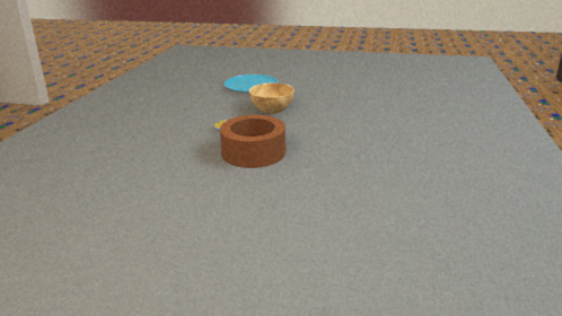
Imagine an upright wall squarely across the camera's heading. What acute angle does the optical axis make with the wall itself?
about 62°
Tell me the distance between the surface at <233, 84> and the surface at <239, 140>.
about 0.429 metres
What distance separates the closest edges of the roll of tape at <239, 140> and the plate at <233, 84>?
about 0.240 metres
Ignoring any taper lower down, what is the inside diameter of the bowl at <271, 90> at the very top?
about 0.088 metres
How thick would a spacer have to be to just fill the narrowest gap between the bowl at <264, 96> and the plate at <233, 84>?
about 0.061 metres
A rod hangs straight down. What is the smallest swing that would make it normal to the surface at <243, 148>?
about 90°
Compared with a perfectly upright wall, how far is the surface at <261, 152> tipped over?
about 0°
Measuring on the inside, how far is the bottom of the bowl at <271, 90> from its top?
about 0.038 metres
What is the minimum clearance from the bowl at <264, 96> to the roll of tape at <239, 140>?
about 0.101 metres
